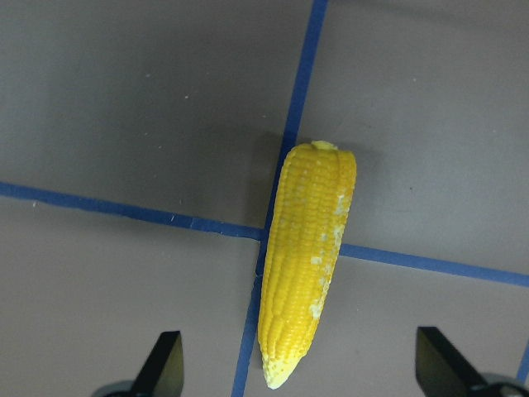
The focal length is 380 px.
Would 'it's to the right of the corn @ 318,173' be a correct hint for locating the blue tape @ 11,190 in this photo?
no
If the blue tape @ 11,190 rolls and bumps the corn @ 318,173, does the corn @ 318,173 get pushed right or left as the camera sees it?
right
